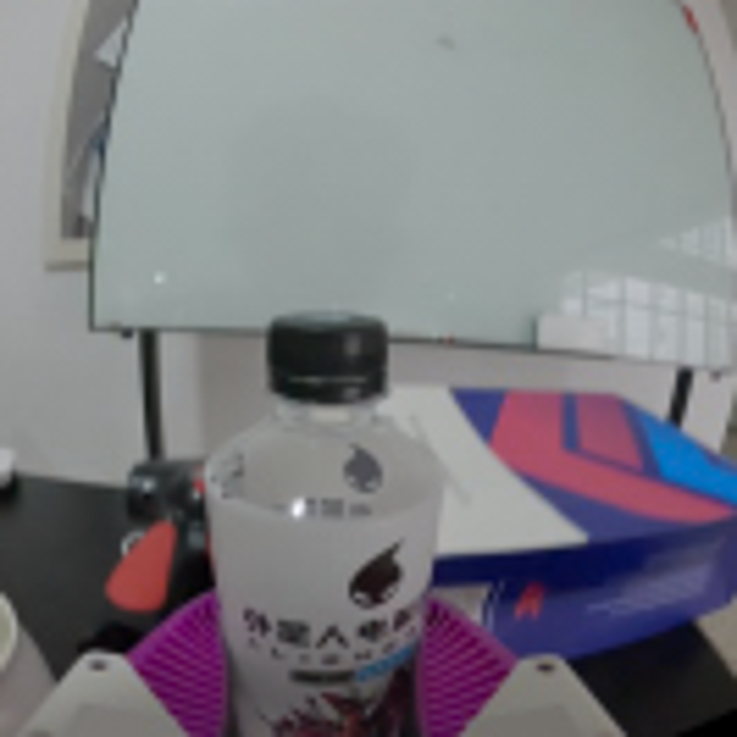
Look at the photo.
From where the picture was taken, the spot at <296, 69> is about 653 mm away.
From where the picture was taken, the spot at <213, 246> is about 682 mm away.
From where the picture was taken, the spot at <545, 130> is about 701 mm away.
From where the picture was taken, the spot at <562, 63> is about 687 mm away.
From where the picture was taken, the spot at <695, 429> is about 1366 mm away.
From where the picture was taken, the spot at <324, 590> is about 93 mm away.
